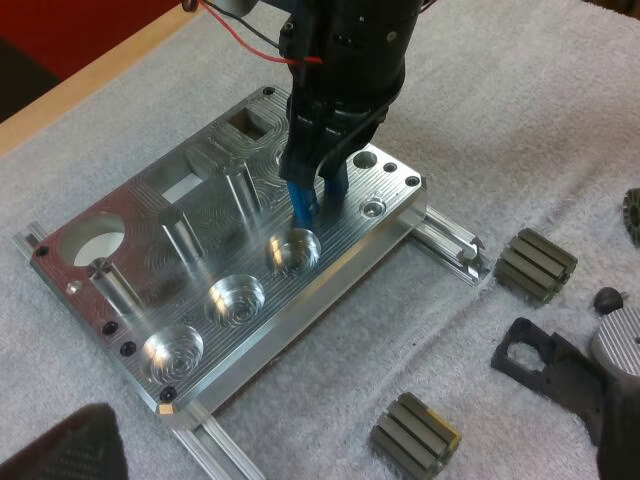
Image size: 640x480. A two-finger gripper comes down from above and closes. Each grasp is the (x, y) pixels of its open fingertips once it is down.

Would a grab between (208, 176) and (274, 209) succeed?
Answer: No

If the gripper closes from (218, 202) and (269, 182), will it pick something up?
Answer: No

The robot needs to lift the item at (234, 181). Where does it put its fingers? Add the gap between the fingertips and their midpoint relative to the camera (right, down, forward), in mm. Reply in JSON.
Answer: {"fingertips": [[233, 218], [258, 170]], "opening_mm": 44, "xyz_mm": [-60, -41, 429]}

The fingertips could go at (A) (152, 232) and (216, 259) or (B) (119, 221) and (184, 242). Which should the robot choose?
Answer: A

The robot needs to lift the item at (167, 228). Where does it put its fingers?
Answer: [[160, 257], [211, 230]]

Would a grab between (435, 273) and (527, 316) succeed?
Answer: No

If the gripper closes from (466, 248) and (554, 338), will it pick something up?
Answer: No

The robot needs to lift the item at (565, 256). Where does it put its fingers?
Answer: [[523, 327], [535, 227]]

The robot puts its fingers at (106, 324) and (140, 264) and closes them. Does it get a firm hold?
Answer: Yes

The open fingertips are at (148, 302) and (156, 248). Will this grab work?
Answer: No

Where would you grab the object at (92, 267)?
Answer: [[94, 311], [144, 274]]

